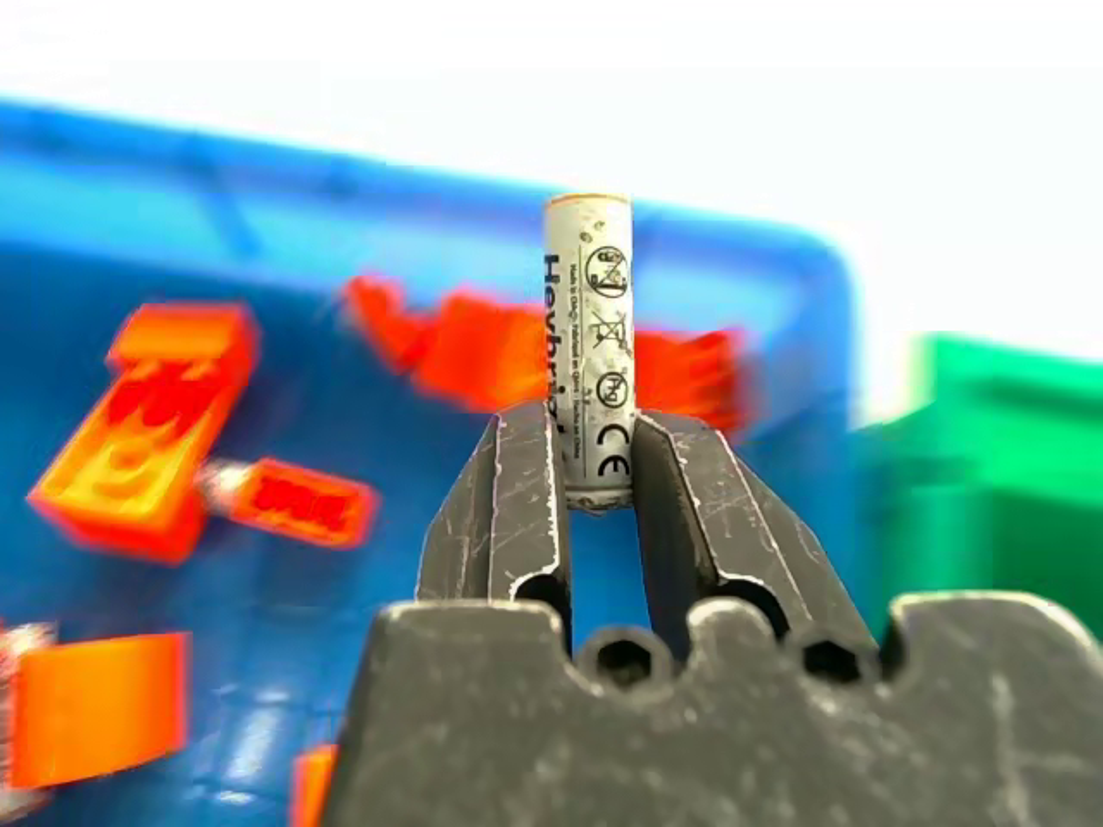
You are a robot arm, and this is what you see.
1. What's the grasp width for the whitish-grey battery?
0.013 m.
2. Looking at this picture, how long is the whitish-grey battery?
0.047 m.
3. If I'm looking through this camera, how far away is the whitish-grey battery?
0.102 m.
